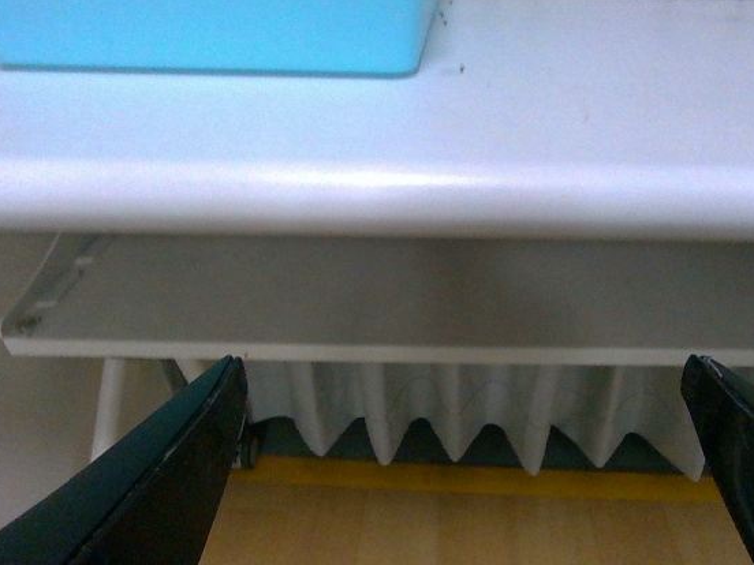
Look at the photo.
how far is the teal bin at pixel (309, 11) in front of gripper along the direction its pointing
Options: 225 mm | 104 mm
225 mm
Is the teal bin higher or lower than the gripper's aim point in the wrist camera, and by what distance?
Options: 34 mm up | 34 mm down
34 mm up
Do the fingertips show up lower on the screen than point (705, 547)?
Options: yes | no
no
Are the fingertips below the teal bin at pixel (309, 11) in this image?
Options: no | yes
yes
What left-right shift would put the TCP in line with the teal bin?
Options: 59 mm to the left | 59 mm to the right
59 mm to the left
